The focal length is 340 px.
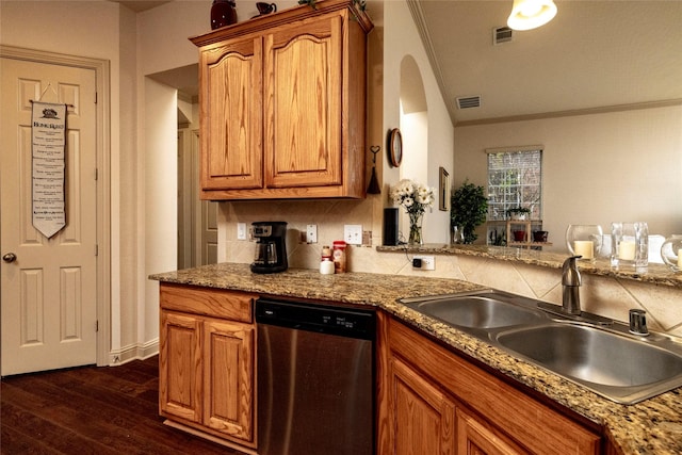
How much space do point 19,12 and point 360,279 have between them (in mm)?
3168

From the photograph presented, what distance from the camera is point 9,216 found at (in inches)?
99.0

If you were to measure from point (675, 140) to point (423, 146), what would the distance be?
4934 mm

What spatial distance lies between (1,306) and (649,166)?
8.34 meters

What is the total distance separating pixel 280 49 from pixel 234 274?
1.33 meters

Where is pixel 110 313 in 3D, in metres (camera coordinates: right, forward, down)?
(-1.89, 2.78, 0.71)

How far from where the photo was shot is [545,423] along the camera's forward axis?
75 cm

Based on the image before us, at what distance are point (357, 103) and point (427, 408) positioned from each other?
5.14 ft

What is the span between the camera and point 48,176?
2617 mm

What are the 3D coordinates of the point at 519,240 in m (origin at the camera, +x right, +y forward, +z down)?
(3.05, 5.82, 0.22)

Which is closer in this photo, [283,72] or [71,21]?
[283,72]

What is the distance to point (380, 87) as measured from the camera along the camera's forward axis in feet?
6.82

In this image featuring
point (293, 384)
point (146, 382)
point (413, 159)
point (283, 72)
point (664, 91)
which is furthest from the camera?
point (664, 91)

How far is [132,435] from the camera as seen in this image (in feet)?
6.23

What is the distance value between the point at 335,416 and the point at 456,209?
5.09 metres

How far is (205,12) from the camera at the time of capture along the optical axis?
266cm

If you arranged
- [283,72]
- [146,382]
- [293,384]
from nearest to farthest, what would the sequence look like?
1. [293,384]
2. [283,72]
3. [146,382]

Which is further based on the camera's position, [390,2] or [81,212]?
[81,212]

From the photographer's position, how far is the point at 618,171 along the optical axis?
573 centimetres

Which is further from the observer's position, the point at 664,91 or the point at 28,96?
the point at 664,91

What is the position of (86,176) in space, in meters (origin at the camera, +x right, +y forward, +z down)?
(-2.03, 2.72, -0.41)

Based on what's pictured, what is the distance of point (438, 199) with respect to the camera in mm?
4508

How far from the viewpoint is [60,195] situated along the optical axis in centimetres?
265
